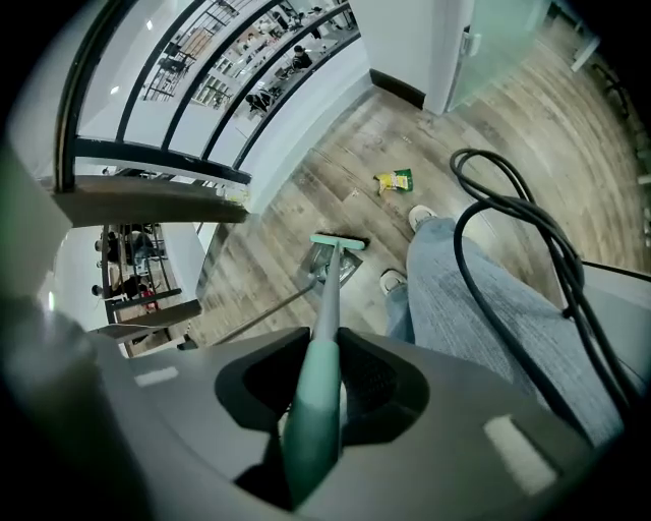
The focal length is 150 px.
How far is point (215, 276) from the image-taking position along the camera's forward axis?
4.154 feet

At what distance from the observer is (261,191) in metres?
0.79

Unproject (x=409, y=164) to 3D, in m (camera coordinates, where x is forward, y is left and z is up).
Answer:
(0.575, -0.368, 0.403)

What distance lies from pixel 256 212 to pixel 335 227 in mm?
512

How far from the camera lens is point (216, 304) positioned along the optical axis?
1336 mm

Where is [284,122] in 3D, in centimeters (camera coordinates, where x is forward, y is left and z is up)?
(67.9, 22.8, 73.3)

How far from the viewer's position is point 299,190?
80.3 centimetres

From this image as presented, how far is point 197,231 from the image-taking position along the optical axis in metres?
2.23

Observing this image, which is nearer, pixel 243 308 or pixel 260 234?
pixel 260 234

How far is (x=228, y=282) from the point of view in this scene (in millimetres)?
1178

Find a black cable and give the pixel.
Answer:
(557,244)

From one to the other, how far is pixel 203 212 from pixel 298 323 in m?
0.85

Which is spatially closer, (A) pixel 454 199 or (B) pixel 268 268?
(A) pixel 454 199

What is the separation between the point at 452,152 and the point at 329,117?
61.3 cm

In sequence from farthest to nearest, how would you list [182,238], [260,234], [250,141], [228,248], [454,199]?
[182,238], [228,248], [260,234], [250,141], [454,199]

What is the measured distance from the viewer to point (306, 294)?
862mm

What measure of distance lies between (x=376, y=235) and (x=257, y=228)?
0.74 metres

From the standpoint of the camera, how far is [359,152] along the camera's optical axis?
65.2cm
